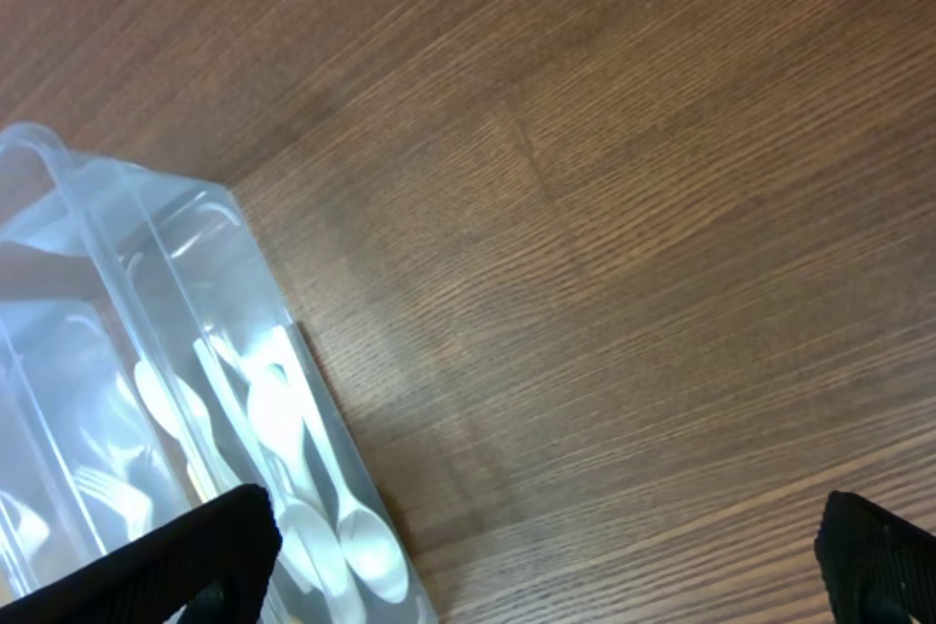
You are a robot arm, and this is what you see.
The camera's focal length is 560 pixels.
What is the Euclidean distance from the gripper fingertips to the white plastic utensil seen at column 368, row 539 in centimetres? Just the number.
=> 25.7
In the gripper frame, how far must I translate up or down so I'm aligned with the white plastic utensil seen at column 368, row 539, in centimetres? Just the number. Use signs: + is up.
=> -17.5
